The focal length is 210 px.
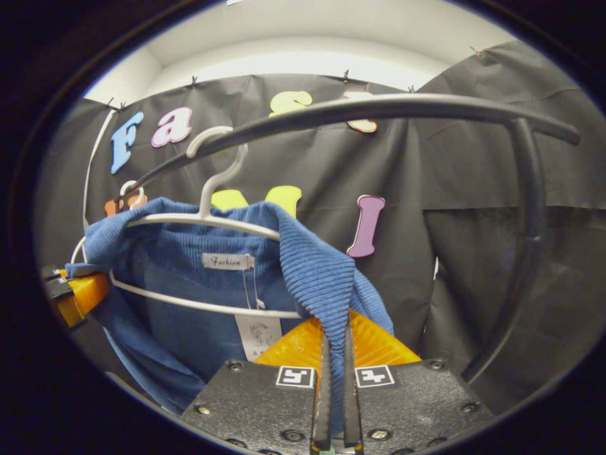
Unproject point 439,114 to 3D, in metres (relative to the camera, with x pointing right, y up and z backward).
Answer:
(0.070, 0.072, -0.073)

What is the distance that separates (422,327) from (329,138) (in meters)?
1.165

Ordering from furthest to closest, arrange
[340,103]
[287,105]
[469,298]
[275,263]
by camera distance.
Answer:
[287,105]
[469,298]
[275,263]
[340,103]

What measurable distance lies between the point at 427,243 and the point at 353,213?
414 mm

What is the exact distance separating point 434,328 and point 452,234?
56.4 cm

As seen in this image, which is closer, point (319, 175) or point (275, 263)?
point (275, 263)

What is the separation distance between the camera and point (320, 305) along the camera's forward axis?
0.421 feet

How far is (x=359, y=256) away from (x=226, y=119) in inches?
35.81

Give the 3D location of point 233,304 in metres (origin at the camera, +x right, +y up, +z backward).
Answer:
(-0.082, -0.097, -0.201)

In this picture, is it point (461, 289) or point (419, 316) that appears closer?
point (461, 289)

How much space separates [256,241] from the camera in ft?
0.687

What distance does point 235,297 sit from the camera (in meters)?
0.205

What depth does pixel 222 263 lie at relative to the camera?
20.6cm

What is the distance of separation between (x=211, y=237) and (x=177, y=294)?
3.67 inches

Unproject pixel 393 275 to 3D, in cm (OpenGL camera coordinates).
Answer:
(41.2, -25.4, -82.8)

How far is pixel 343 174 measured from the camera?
31.66 inches

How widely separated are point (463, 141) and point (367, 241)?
638 mm

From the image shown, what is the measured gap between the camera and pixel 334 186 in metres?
0.804

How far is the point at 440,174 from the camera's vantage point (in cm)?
68.2

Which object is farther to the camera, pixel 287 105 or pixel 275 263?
pixel 287 105

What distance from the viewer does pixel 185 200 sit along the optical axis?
28.27 inches

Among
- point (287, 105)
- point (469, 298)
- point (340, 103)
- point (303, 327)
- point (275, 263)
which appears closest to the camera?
point (340, 103)

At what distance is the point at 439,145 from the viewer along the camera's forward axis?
66.1 centimetres
